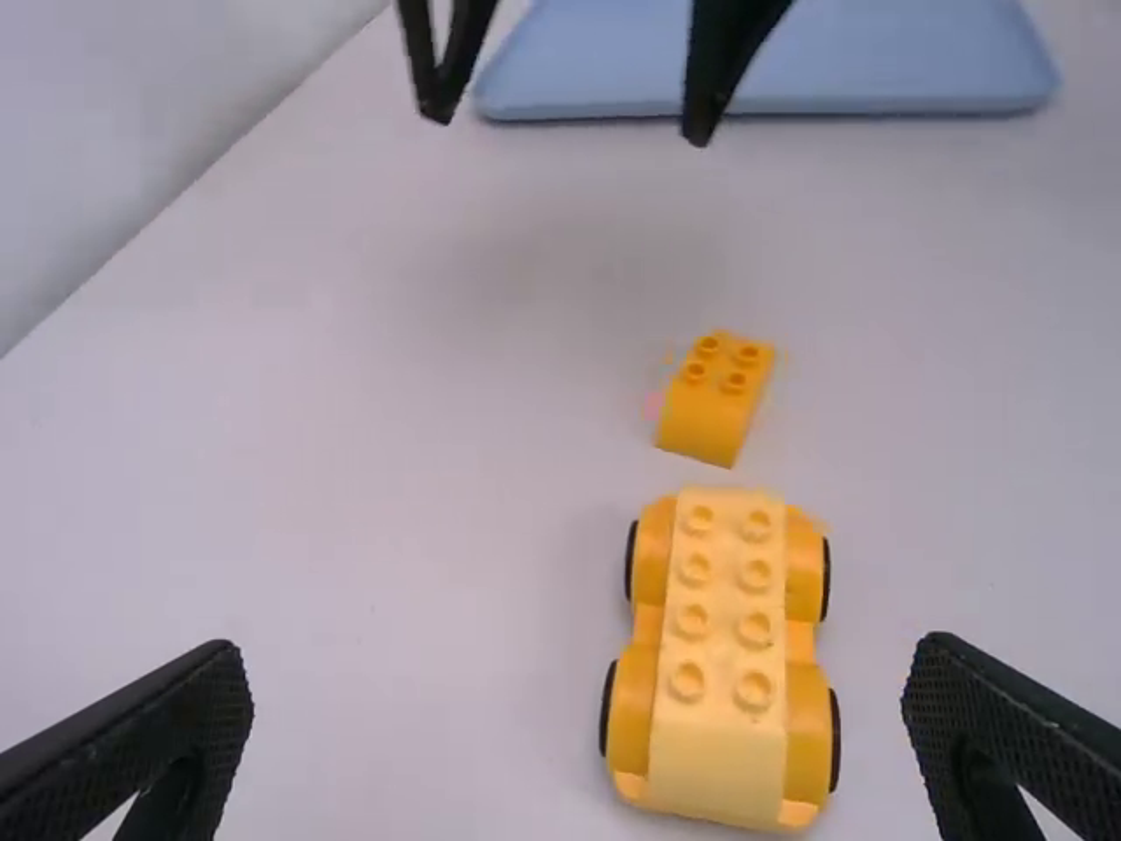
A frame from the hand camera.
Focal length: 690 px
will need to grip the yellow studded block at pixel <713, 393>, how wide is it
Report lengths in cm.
Approximately 3.4 cm
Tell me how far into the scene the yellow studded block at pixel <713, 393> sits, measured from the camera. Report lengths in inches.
Approximately 10.1 in
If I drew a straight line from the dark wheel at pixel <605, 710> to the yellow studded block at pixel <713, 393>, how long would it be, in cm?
Approximately 12.5 cm
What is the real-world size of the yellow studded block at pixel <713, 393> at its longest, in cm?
Approximately 5.2 cm
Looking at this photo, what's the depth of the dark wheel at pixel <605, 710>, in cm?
Approximately 18.1 cm
